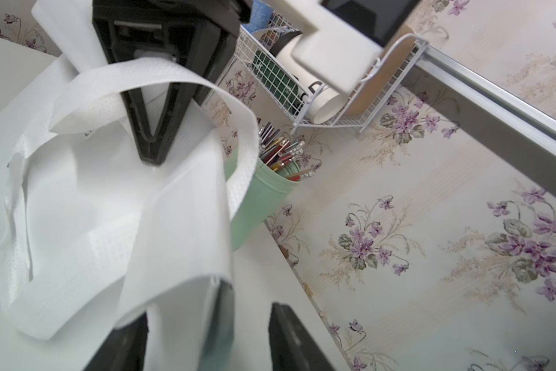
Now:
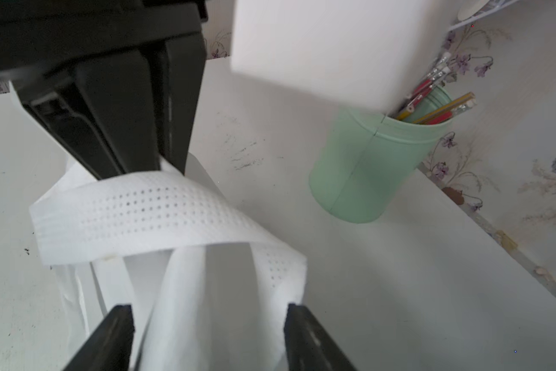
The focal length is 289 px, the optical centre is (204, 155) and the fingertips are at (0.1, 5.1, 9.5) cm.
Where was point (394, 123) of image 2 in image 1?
[268, 171]
